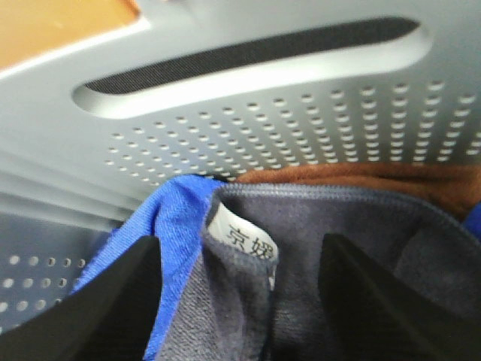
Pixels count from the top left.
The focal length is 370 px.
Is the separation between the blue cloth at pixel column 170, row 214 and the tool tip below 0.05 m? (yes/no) No
